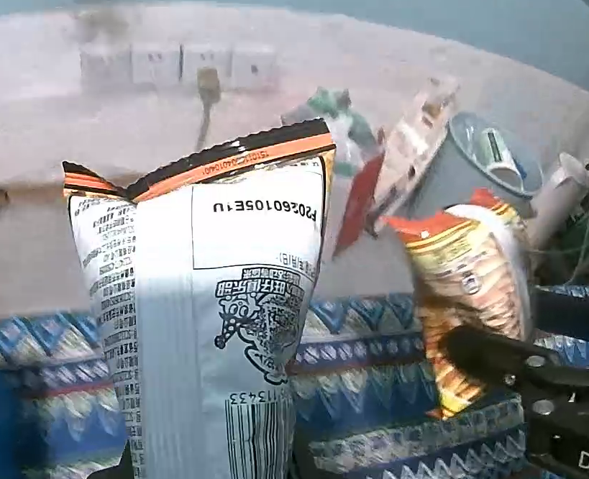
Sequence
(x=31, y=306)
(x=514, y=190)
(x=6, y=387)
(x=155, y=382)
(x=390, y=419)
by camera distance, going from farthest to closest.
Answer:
(x=514, y=190) > (x=31, y=306) > (x=390, y=419) > (x=6, y=387) > (x=155, y=382)

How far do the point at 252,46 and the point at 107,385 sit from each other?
0.633 metres

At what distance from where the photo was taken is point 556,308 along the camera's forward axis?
17.8cm

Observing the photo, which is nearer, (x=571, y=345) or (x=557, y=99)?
(x=571, y=345)

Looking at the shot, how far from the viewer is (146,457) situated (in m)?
0.076

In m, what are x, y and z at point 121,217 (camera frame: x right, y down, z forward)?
(-0.036, -0.005, 0.089)

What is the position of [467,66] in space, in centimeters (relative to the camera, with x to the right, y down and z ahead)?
(37.5, -37.4, 83.8)

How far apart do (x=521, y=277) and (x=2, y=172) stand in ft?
2.964

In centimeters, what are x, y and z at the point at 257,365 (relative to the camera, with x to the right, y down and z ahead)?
(-0.7, 2.4, 8.3)

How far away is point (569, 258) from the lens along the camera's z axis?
107.4 centimetres

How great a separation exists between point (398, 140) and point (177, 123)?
43.2cm

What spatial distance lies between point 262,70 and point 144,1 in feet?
0.804

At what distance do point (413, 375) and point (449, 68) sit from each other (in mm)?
712

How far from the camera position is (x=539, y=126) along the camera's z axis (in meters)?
1.006

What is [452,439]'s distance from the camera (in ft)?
1.091

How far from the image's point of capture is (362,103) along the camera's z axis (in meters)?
0.865

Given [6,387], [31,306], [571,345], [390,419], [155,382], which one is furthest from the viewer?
[31,306]

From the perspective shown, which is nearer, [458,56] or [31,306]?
[31,306]

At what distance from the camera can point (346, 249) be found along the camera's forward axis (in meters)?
0.926

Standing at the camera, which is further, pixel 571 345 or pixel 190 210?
pixel 571 345

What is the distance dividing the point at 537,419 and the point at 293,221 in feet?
0.294

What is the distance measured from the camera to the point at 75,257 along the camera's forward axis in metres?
0.750

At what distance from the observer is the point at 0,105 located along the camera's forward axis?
641 millimetres
